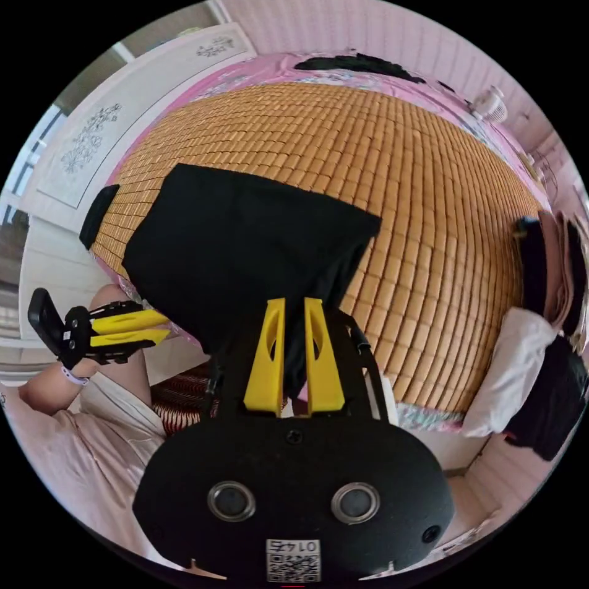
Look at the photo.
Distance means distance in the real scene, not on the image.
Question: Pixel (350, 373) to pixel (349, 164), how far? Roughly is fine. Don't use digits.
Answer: Three hundred sixty-four millimetres.

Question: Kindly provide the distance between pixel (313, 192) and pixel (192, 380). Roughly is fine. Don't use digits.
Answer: Five hundred ninety-eight millimetres.

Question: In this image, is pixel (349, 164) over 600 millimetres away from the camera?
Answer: No.

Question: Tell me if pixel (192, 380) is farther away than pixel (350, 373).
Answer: Yes.

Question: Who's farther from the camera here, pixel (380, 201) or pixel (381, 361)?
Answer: Pixel (380, 201).

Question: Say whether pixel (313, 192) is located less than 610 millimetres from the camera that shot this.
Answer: Yes.

